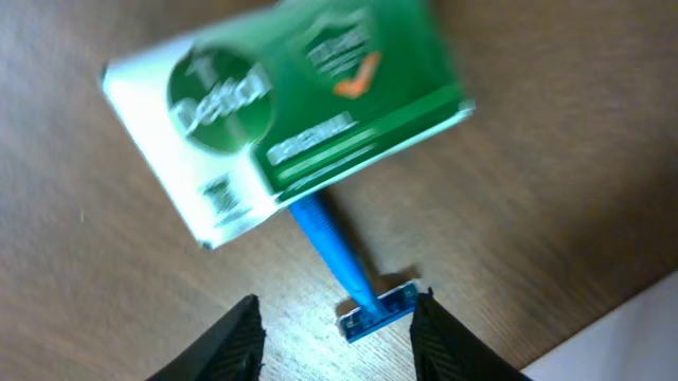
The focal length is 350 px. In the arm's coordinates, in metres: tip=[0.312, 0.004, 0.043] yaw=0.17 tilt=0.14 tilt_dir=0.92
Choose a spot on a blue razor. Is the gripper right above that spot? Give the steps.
Blue razor: pixel (379, 310)
Going straight down, the gripper lands at: (327, 243)
Offset right in the picture ~ 0.023 m
Offset up in the picture ~ -0.035 m
Picture right, in the arm's axes = (cos(yaw), sin(yaw)) = (cos(0.17), sin(0.17)) = (0.986, 0.169)
Picture up, in the arm's axes = (-sin(yaw), cos(yaw)) = (-0.169, 0.986)
Move = offset right * picture right + offset up * picture up = 0.023 * (0.986, 0.169) + (-0.035) * (-0.169, 0.986) = (0.029, -0.031) m
New position = tip + move = (0.312, 0.004) + (0.029, -0.031) = (0.341, -0.027) m
Length of the move = sqrt(0.029**2 + (-0.031)**2) = 0.042 m
Lined up (within 0.02 m)? 0.042 >= 0.02, so no
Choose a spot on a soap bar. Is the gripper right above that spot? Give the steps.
Soap bar: pixel (283, 95)
Going straight down, the gripper lands at: (327, 243)
Offset right in the picture ~ -0.013 m
Offset up in the picture ~ 0.057 m
Picture right, in the arm's axes = (cos(yaw), sin(yaw)) = (cos(0.17), sin(0.17)) = (0.986, 0.169)
Picture up, in the arm's axes = (-sin(yaw), cos(yaw)) = (-0.169, 0.986)
Move = offset right * picture right + offset up * picture up = -0.013 * (0.986, 0.169) + 0.057 * (-0.169, 0.986) = (-0.022, 0.054) m
New position = tip + move = (0.312, 0.004) + (-0.022, 0.054) = (0.290, 0.058) m
Length of the move = sqrt((-0.022)**2 + 0.054**2) = 0.058 m
Lined up (within 0.02 m)? 0.058 >= 0.02, so no
